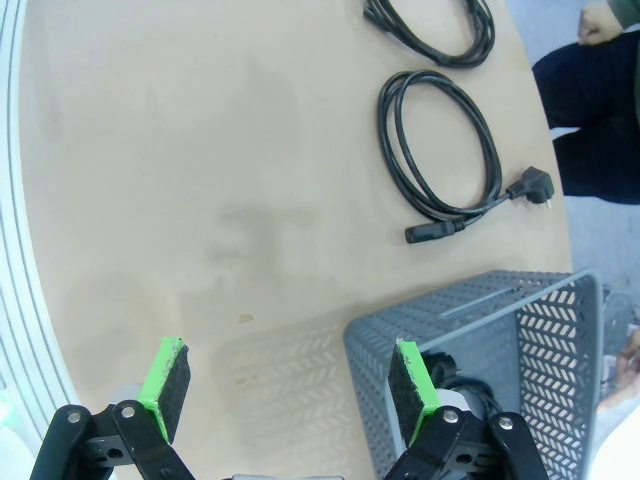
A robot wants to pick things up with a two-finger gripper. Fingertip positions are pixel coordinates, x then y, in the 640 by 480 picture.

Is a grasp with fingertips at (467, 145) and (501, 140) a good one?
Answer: Yes

